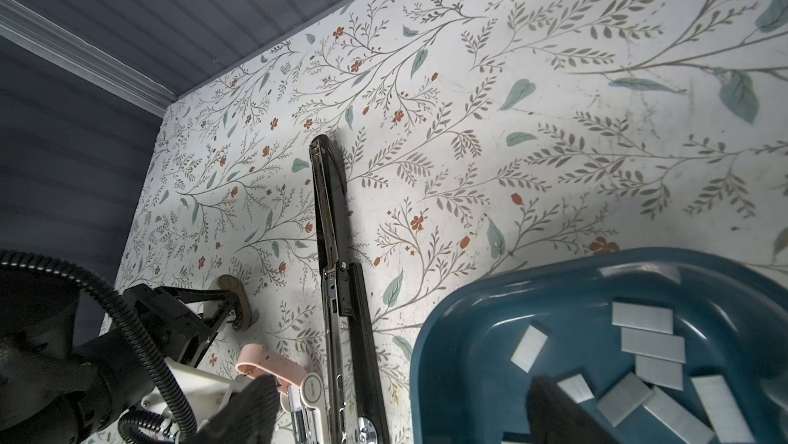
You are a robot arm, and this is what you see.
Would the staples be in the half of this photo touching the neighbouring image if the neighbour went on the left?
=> No
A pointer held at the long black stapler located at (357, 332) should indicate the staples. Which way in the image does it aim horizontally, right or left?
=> Right
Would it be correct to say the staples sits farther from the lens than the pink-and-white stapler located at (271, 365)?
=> No
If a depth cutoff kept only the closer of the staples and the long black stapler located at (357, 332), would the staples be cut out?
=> No
